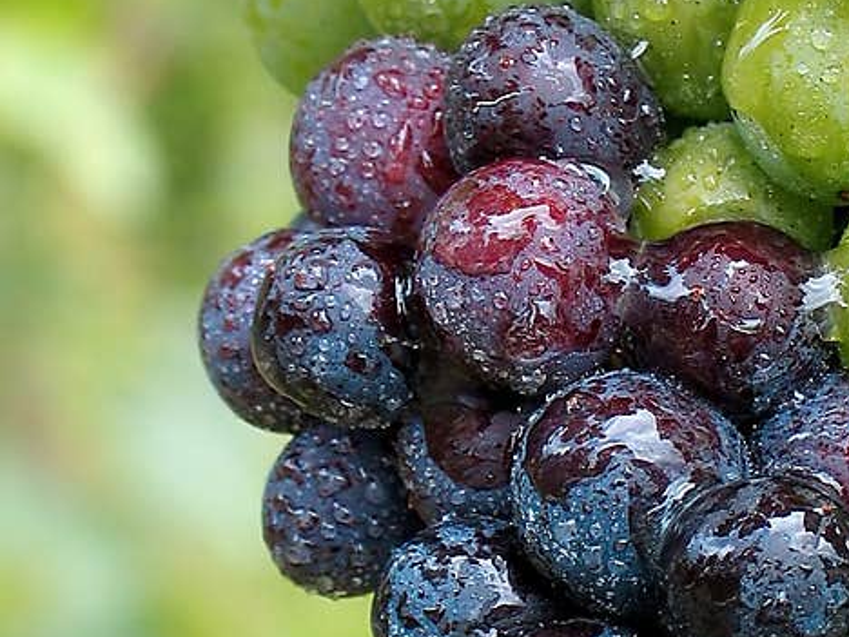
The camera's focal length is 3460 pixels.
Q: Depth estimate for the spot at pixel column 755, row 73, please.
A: 20.5 centimetres
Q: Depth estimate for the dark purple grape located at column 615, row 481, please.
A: 20.0 centimetres
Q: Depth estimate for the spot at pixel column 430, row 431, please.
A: 21.5 centimetres
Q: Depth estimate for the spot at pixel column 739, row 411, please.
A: 20.8 centimetres
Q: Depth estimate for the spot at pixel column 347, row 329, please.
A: 21.1 centimetres
